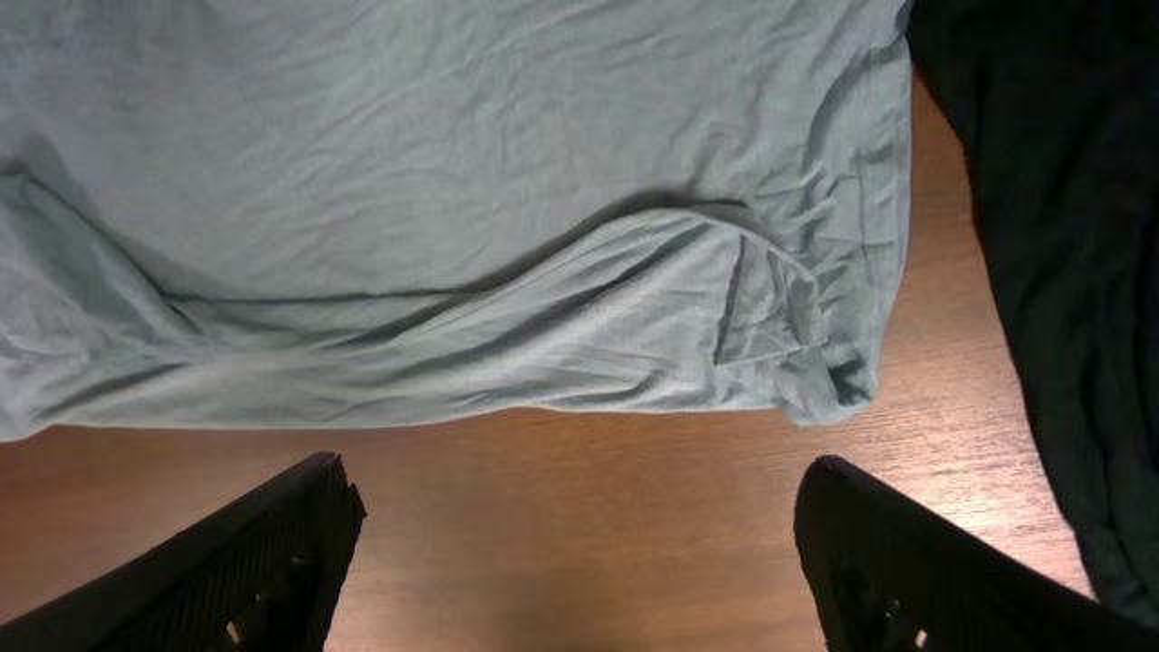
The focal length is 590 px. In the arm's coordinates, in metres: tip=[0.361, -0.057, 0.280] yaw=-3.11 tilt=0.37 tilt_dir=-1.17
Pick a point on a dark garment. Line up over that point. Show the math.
Dark garment: pixel (1036, 66)
Where the gripper would land: (638, 340)
Offset right in the image ~ 0.212 m
Offset up in the image ~ 0.154 m
Image right, in the arm's axes = (cos(yaw), sin(yaw)) = (cos(-3.11), sin(-3.11)) = (-1.000, -0.032)
Image up, in the arm's axes = (-sin(yaw), cos(yaw)) = (0.032, -1.000)
Move = offset right * image right + offset up * image up = 0.212 * (-1.000, -0.032) + 0.154 * (0.032, -1.000) = (-0.207, -0.161) m
New position = tip + move = (0.361, -0.057) + (-0.207, -0.161) = (0.154, -0.218) m
Length of the move = sqrt((-0.207)**2 + (-0.161)**2) = 0.262 m
Lined up to begin with (within 0.02 m)? 0.262 >= 0.02, so no
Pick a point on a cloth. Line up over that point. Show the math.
Cloth: pixel (381, 214)
Where the gripper would land: (638, 340)
Offset right in the image ~ -0.171 m
Offset up in the image ~ 0.082 m
Image right, in the arm's axes = (cos(yaw), sin(yaw)) = (cos(-3.11), sin(-3.11)) = (-1.000, -0.032)
Image up, in the arm's axes = (-sin(yaw), cos(yaw)) = (0.032, -1.000)
Move = offset right * image right + offset up * image up = -0.171 * (-1.000, -0.032) + 0.082 * (0.032, -1.000) = (0.174, -0.077) m
New position = tip + move = (0.361, -0.057) + (0.174, -0.077) = (0.535, -0.134) m
Length of the move = sqrt(0.174**2 + (-0.077)**2) = 0.190 m
Lined up to begin with (within 0.02 m)? 0.190 >= 0.02, so no
